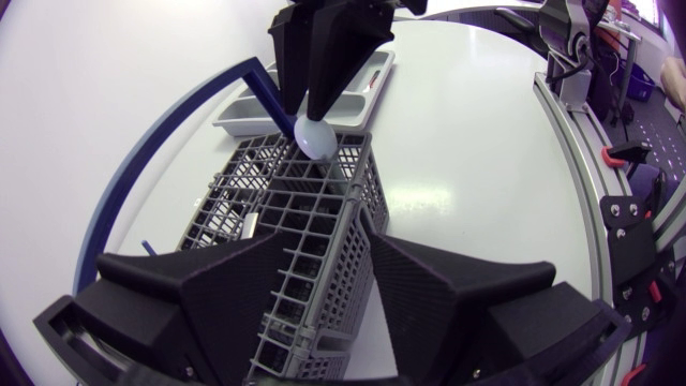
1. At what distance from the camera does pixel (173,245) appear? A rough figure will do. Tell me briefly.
Roughly 365 mm.
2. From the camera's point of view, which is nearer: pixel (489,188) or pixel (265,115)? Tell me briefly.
Pretty sure it's pixel (489,188).
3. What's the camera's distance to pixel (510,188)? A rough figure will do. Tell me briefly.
Depth: 235 mm.
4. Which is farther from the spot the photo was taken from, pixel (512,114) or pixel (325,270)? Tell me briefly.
Pixel (512,114) is the more distant one.
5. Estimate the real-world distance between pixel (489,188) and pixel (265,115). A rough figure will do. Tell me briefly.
Somewhere around 470 mm.
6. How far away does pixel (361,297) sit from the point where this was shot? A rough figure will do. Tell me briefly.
195 mm.
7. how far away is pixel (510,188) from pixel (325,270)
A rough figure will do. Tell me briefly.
About 245 mm, straight-line.
